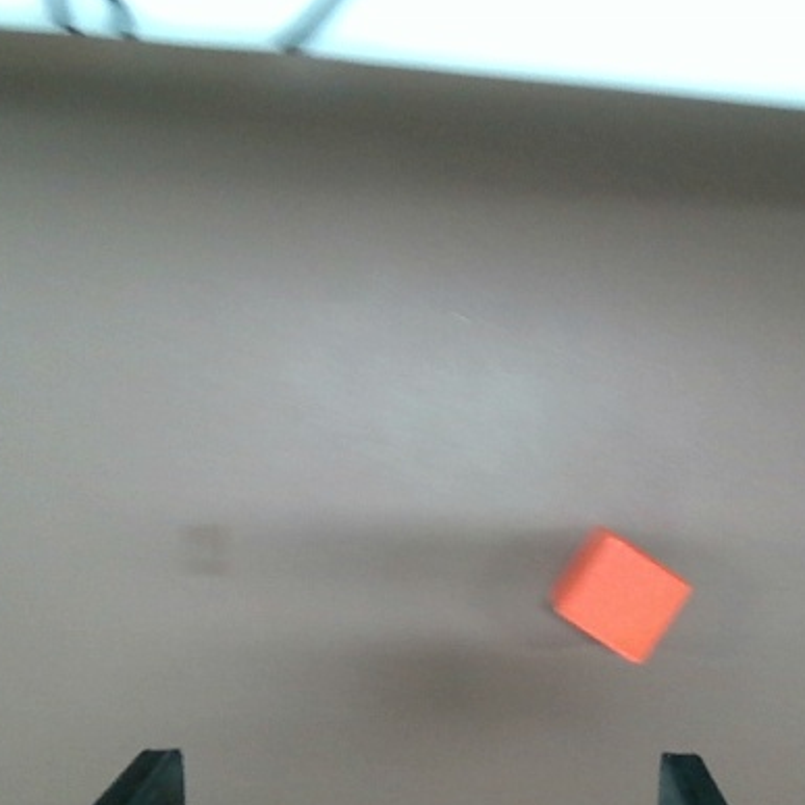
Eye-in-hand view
is the orange cube near (x=622, y=598) more right than the gripper fingers
1: No
2: Yes
2
What's the approach-axis offset to the orange cube near (x=622, y=598) from the fingertips?
1: 59.2 cm
2: 24.7 cm
3: 38.2 cm
2
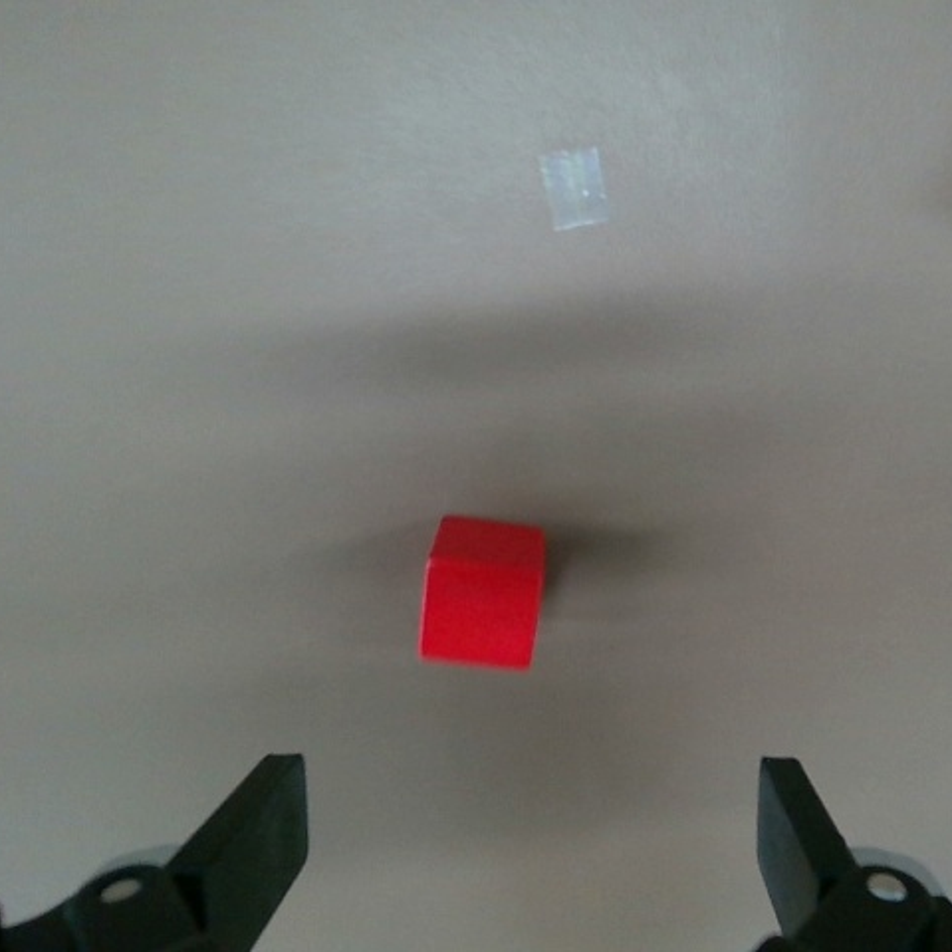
is the red block near (x=486, y=566) more right than the gripper fingers
1: No
2: Yes
1
What's the approach-axis offset to the red block near (x=486, y=566) from the fingertips?
1: 9.1 cm
2: 28.2 cm
3: 16.0 cm
4: 49.7 cm
3
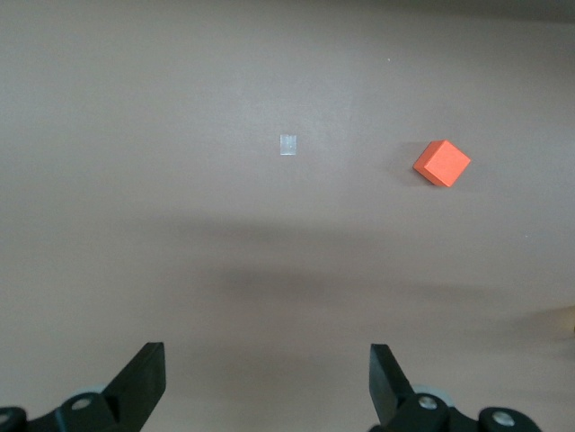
is the orange cube near (x=442, y=162) more right than the gripper fingers
1: Yes
2: No
1
What's the approach-axis offset to the orange cube near (x=442, y=162) from the fingertips?
1: 34.2 cm
2: 74.0 cm
1
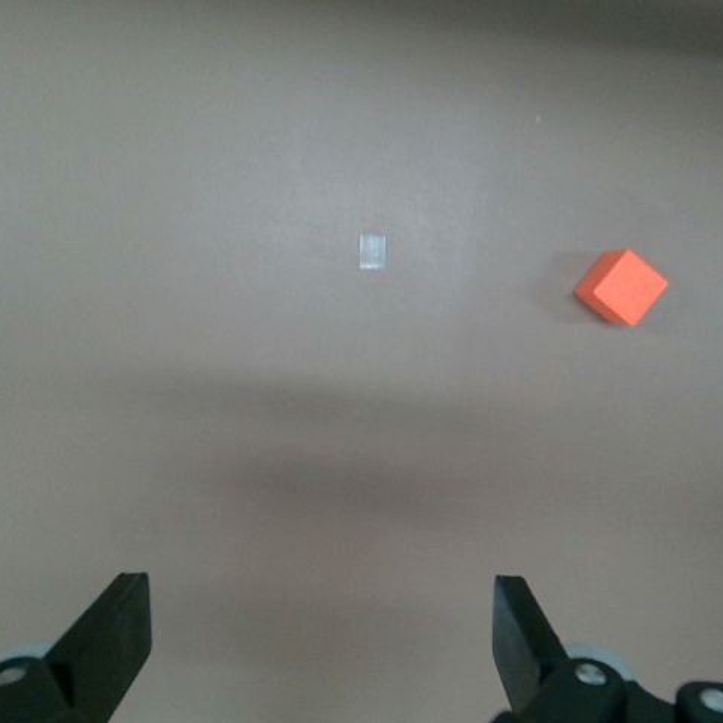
is the orange cube near (x=621, y=286) more right than the gripper fingers
1: Yes
2: No
1
What's the approach-axis offset to the orange cube near (x=621, y=286) from the fingertips?
1: 35.9 cm
2: 73.1 cm
3: 51.2 cm
4: 104.5 cm
1
